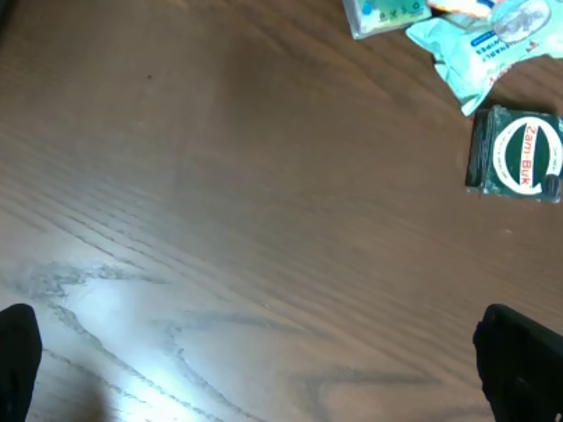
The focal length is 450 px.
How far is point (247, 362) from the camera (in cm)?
32.7
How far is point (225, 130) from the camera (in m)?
0.320
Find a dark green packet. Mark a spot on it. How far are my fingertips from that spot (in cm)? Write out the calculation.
Where the fingertips would meet: at (249, 332), depth ≈ 9.5 cm
Dark green packet: at (519, 138), depth ≈ 32.2 cm
Ahead = object depth - fingertip depth = 32.2 - 9.5 = 22.7 cm
Right of the fingertips ≈ 19.0 cm
Down from the fingertips ≈ -5.8 cm
Distance = √(ahead² + right² + down²) = √(22.7² + 19.0² + (-5.8)²) = 30.2 cm
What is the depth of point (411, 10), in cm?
30.0
